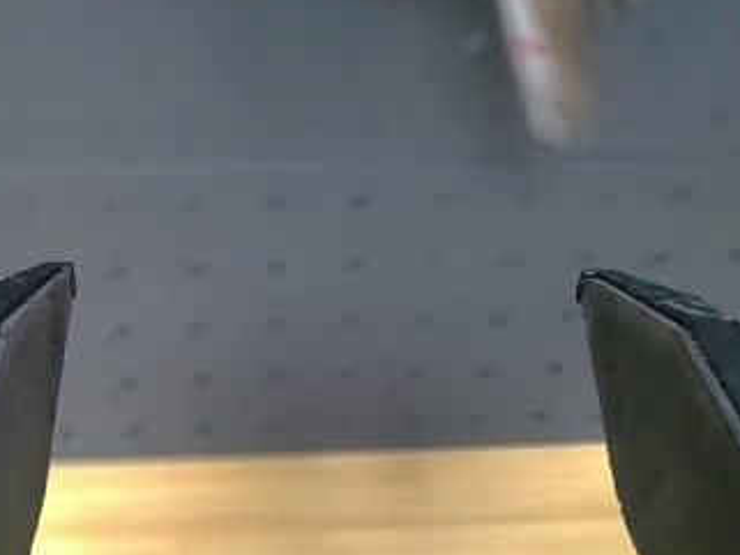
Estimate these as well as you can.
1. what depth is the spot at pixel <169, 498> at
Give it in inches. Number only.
12.3
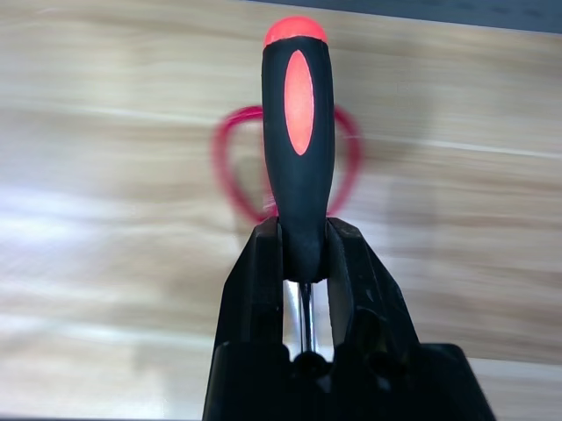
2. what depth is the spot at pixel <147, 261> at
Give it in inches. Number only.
8.5
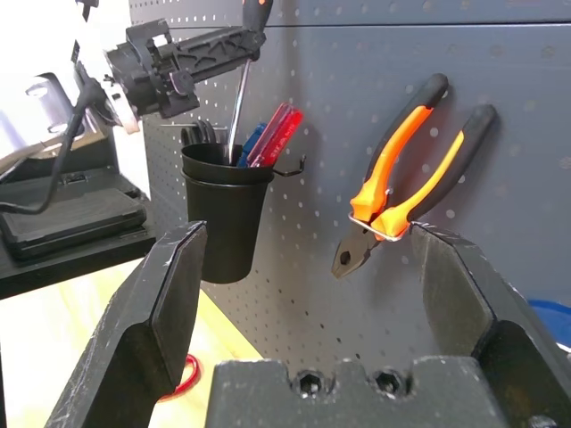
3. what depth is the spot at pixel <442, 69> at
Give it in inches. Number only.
8.7
